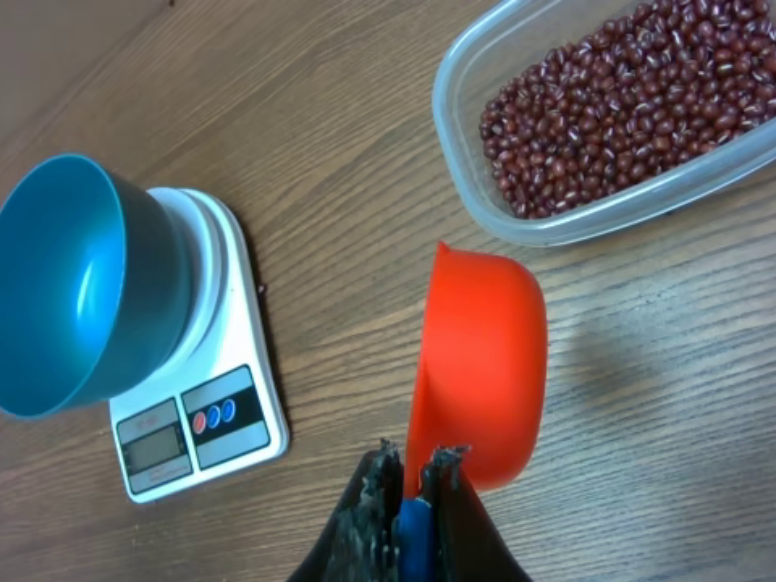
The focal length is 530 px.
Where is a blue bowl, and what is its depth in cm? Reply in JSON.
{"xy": [80, 301], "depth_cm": 39.9}
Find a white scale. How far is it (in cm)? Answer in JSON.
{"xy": [198, 421], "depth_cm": 36.1}
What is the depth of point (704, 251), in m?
0.25
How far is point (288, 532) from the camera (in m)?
0.34
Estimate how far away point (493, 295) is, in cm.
12.3
